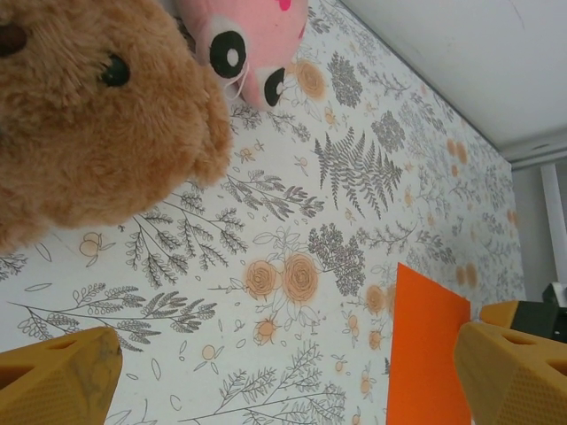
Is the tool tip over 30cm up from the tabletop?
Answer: no
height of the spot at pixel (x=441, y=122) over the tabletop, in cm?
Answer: 0.0
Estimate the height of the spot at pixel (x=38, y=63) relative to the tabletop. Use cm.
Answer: 8.8
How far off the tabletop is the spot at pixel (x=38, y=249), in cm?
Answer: 0.0
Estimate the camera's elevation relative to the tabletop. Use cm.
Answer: 21.4
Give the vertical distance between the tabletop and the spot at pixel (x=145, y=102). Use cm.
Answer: 8.4
